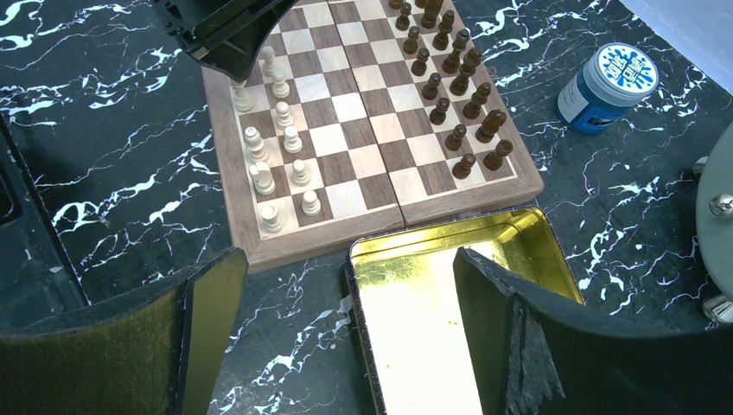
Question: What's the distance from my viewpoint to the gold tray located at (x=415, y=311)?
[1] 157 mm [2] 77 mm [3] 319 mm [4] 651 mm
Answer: 3

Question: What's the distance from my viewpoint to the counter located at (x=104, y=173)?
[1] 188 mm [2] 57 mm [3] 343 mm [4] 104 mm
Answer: 3

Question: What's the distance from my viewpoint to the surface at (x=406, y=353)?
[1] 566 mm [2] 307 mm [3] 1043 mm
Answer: 2

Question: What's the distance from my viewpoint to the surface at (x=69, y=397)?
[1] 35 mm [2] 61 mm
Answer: 2

